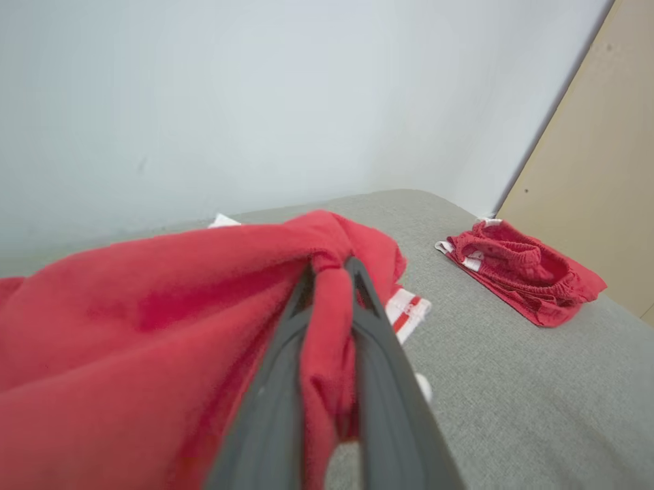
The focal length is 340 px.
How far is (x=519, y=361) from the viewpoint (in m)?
0.279

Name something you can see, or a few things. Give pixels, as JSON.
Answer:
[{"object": "garment", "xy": [97, 327]}]

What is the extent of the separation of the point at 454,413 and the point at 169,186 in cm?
41.9

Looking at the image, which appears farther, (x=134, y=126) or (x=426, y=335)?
(x=134, y=126)

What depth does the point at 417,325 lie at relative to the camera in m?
0.273

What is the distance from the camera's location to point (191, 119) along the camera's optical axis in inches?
16.41

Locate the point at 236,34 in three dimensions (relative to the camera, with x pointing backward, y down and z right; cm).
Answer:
(-39.5, -25.9, -11.2)

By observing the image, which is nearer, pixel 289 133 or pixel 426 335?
pixel 426 335

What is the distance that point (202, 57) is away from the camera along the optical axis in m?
0.385

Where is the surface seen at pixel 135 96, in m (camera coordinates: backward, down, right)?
(-0.363, -0.167, -0.216)

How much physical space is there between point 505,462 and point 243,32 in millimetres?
490

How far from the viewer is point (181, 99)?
0.396m

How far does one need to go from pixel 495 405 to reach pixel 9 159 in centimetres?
48.5

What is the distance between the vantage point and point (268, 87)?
458 mm

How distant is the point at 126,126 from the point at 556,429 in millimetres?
497

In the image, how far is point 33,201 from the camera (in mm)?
350

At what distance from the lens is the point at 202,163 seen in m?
0.458

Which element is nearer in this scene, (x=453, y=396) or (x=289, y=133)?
(x=453, y=396)
